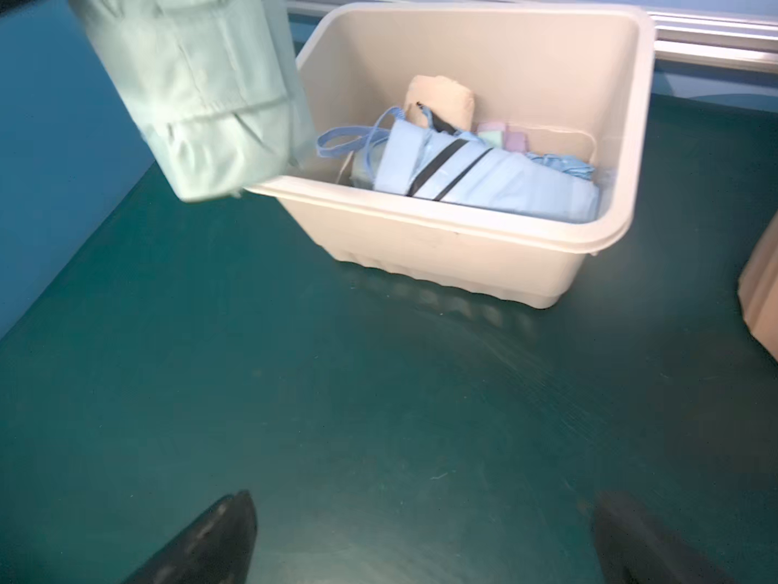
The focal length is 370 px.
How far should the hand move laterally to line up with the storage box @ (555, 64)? right 12.0 cm
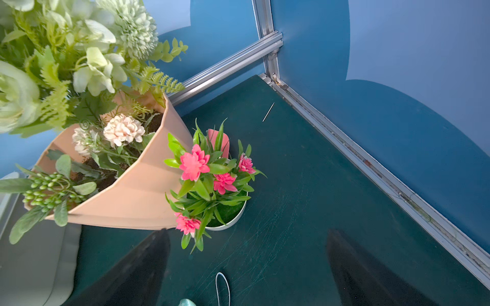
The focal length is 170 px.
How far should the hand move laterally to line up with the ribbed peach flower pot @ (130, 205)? left 14.3 cm
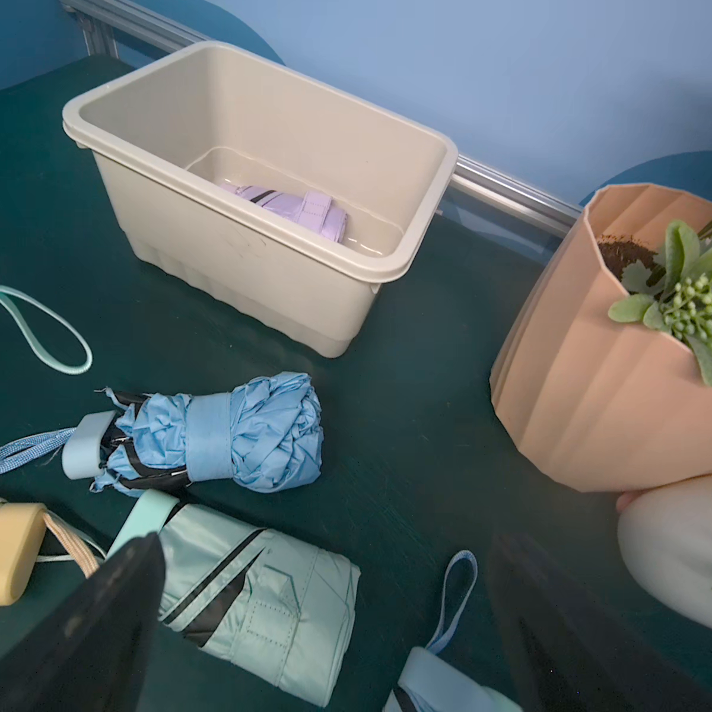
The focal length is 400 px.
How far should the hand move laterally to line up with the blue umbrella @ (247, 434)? left 5.3 cm
